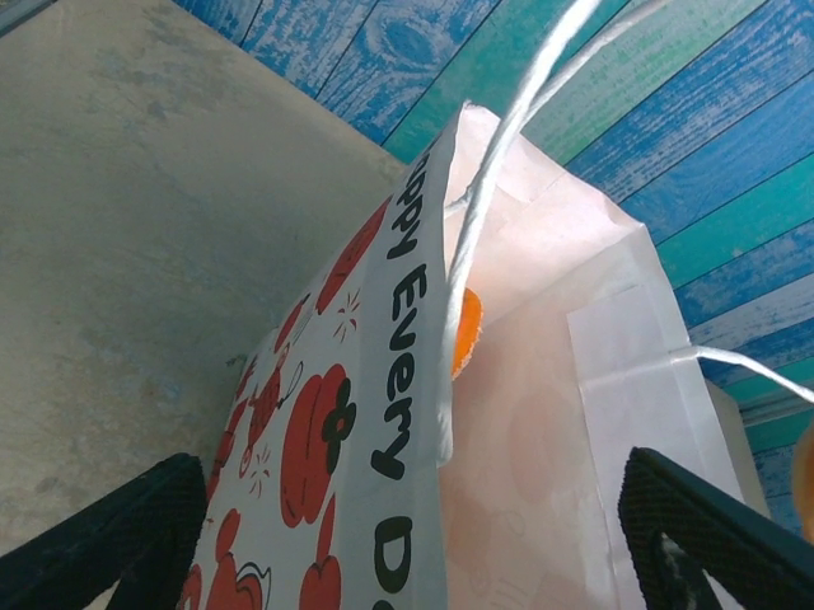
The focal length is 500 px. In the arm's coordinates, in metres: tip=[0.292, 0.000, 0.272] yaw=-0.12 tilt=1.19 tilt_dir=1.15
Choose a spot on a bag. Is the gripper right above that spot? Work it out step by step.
Bag: pixel (335, 514)
Where the gripper would land: (131, 593)
Gap right in the picture ≈ 0.012 m
Gap up in the picture ≈ 0.004 m
Picture right, in the arm's axes = (cos(yaw), sin(yaw)) = (cos(-0.12), sin(-0.12)) = (0.993, -0.120)
Picture up, in the arm's axes = (-sin(yaw), cos(yaw)) = (0.120, 0.993)
Move = gap right × picture right + gap up × picture up = 0.012 × (0.993, -0.120) + 0.004 × (0.120, 0.993) = (0.012, 0.003) m
Target = tip + move = (0.292, 0.000) + (0.012, 0.003) = (0.304, 0.003) m
Distance to move = √(0.012² + 0.003²) = 0.012 m
Lined up (within 0.02 m)? 0.012 < 0.02, so yes
